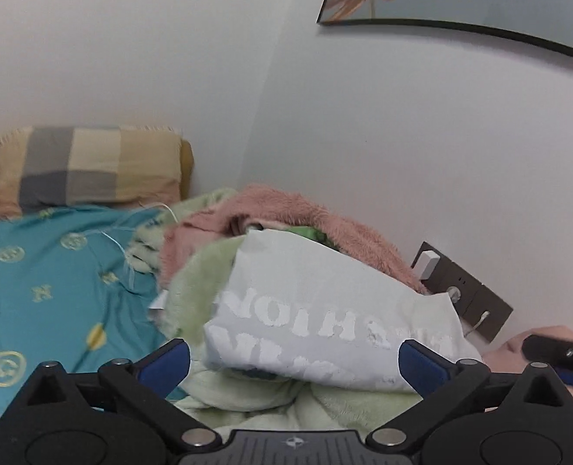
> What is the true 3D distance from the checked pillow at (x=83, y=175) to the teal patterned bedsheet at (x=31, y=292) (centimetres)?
Around 49.4 cm, point to point.
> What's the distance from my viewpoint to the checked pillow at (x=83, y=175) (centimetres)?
It's roughly 91.4 cm from the lens.
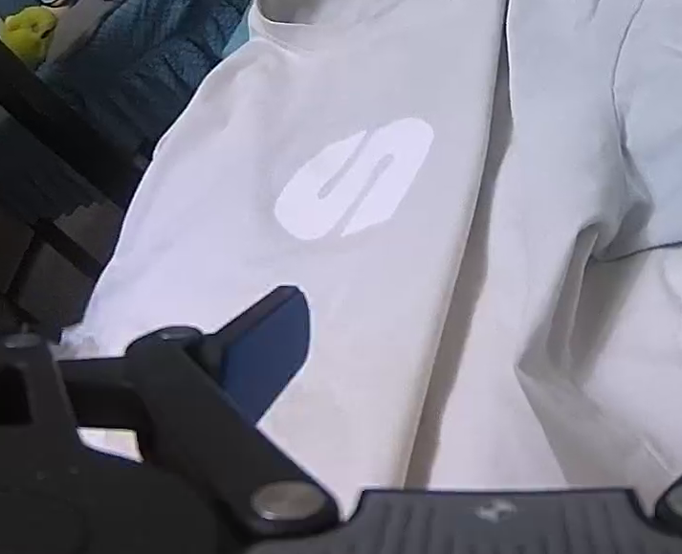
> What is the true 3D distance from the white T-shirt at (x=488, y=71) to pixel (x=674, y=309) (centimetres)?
Around 15.3 cm, point to point.
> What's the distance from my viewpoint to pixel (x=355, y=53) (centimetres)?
It's roughly 41.3 cm from the lens.
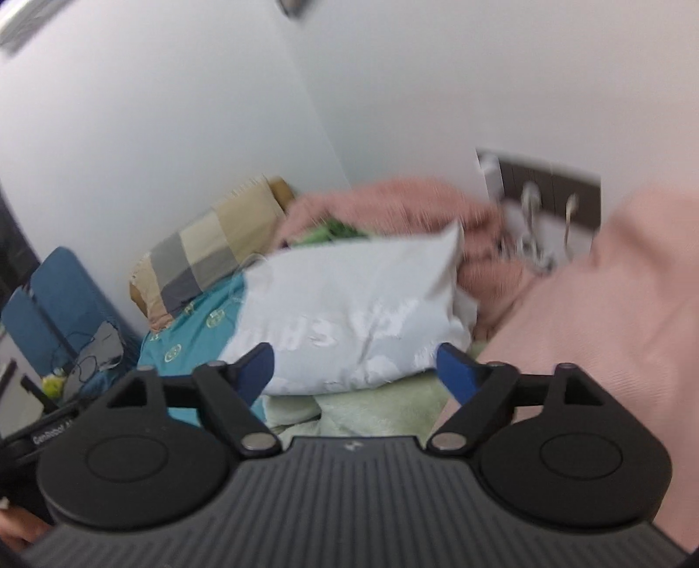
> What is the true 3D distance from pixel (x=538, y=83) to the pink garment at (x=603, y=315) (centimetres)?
Around 36.3 cm, point to point.
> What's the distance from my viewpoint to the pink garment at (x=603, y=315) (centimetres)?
It's roughly 15.9 cm from the lens.
